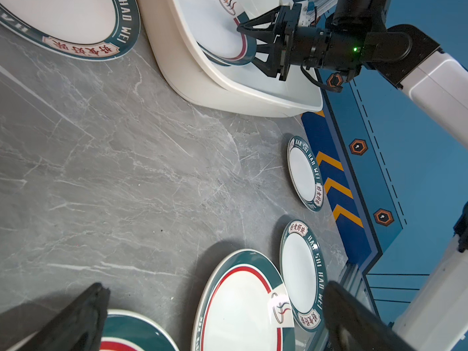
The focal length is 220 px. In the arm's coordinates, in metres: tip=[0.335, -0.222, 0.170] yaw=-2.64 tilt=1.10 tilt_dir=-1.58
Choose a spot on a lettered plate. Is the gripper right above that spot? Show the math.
Lettered plate: pixel (73, 11)
Where the gripper would land: (89, 287)
Gap right in the picture: about -0.074 m
Gap up in the picture: about 0.261 m
Picture right, in the arm's axes = (cos(yaw), sin(yaw)) = (cos(-2.64), sin(-2.64)) = (-0.877, -0.481)
Picture up, in the arm's axes = (-sin(yaw), cos(yaw)) = (0.481, -0.877)
Move = gap right * picture right + gap up * picture up = -0.074 * (-0.877, -0.481) + 0.261 * (0.481, -0.877) = (0.190, -0.193) m
Target = tip + move = (0.335, -0.222) + (0.190, -0.193) = (0.525, -0.415) m
Distance to move = sqrt(0.190^2 + (-0.193)^2) = 0.271 m
Lined up (within 0.02 m)? 0.271 >= 0.02, so no
